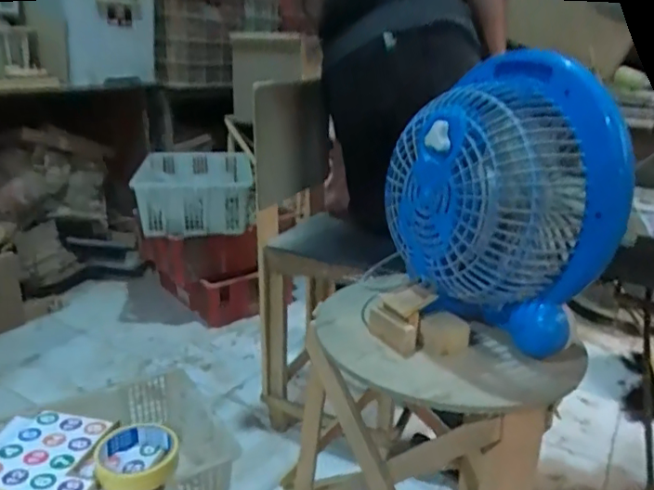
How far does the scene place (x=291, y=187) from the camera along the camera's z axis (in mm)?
1471

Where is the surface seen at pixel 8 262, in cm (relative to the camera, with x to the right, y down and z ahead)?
(-108.5, 5.9, 187.9)

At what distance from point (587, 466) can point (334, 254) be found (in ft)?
2.615

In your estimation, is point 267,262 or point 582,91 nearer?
point 582,91

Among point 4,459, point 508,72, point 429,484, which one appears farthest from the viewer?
point 429,484

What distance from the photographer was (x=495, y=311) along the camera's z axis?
1.854 ft

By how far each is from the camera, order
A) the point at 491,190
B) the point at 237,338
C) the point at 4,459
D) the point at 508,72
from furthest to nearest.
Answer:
the point at 237,338, the point at 4,459, the point at 508,72, the point at 491,190

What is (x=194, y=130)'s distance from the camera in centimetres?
257.4

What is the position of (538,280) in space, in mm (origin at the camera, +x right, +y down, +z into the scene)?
(187, 32, 487)

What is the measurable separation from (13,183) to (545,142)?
85.61 inches

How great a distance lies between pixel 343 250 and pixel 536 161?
849 mm

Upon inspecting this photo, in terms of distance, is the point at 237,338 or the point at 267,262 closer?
the point at 267,262

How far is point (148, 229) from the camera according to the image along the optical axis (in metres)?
1.686

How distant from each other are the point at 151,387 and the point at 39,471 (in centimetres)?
75.9

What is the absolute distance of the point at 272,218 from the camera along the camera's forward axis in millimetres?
1223

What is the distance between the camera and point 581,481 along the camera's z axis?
4.065 ft

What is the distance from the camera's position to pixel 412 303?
513 millimetres

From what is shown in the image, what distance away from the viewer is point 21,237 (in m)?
1.927

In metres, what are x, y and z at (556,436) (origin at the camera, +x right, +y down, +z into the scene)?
(0.583, 0.487, 1.397)

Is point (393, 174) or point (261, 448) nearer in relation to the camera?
point (393, 174)

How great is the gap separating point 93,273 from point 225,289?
21.92 inches

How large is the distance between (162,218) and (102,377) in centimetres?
50.0

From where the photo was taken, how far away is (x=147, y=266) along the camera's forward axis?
2.096m
